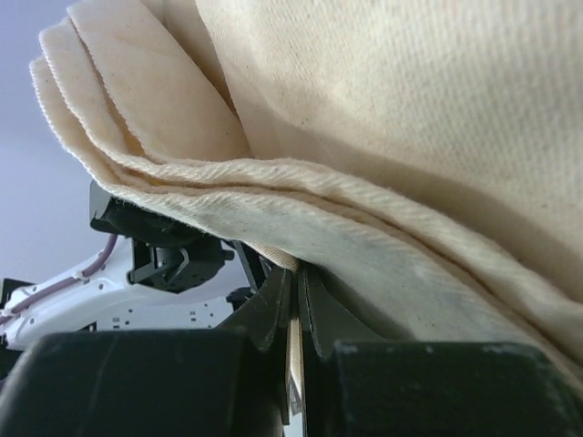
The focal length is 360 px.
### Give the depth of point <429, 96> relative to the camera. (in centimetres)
Close to 8 cm.

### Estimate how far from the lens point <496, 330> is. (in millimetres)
It's roughly 84 mm from the lens.

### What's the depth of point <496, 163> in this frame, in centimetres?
8 cm or so.

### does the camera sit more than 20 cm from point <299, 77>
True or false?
false

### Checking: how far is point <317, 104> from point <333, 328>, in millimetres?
65 mm or so.

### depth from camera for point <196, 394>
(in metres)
It's about 0.03 m away.

